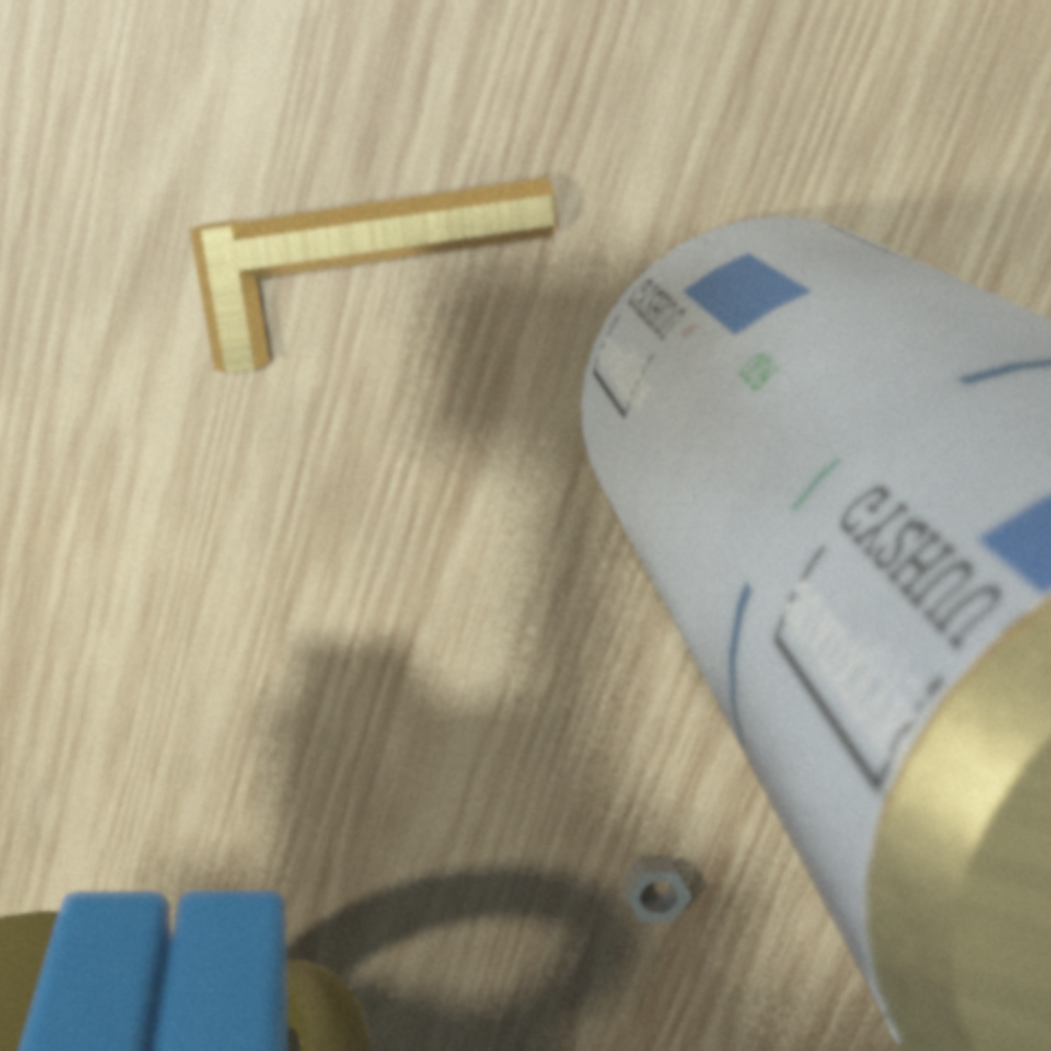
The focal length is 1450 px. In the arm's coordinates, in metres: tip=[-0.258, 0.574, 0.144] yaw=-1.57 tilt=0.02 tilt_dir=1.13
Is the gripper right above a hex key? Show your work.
Hex key: at (347, 244)
Where the gripper would land: (260, 515)
Offset right in the image ~ 0.014 m
Offset up in the image ~ 0.043 m
Image right, in the arm's axes = (cos(yaw), sin(yaw)) = (cos(-1.57), sin(-1.57)) = (0.001, -1.000)
Image up, in the arm's axes = (-sin(yaw), cos(yaw)) = (1.000, 0.001)
Move = offset right * image right + offset up * image up = 0.014 * (0.001, -1.000) + 0.043 * (1.000, 0.001) = (0.043, -0.014) m
Target = tip + move = (-0.258, 0.574) + (0.043, -0.014) = (-0.215, 0.560) m
Distance to move = sqrt(0.043**2 + (-0.014)**2) = 0.045 m
Lined up (within 0.02 m)? 0.045 >= 0.02, so no
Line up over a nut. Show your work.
Nut: at (664, 901)
Where the gripper would land: (260, 515)
Offset right in the image ~ 0.068 m
Offset up in the image ~ -0.069 m
Image right, in the arm's axes = (cos(yaw), sin(yaw)) = (cos(-1.57), sin(-1.57)) = (0.001, -1.000)
Image up, in the arm's axes = (-sin(yaw), cos(yaw)) = (1.000, 0.001)
Move = offset right * image right + offset up * image up = 0.068 * (0.001, -1.000) + (-0.069) * (1.000, 0.001) = (-0.069, -0.068) m
Target = tip + move = (-0.258, 0.574) + (-0.069, -0.068) = (-0.327, 0.506) m
Distance to move = sqrt((-0.069)**2 + (-0.068)**2) = 0.097 m
Lined up before the move (within 0.02 m)? 0.097 >= 0.02, so no
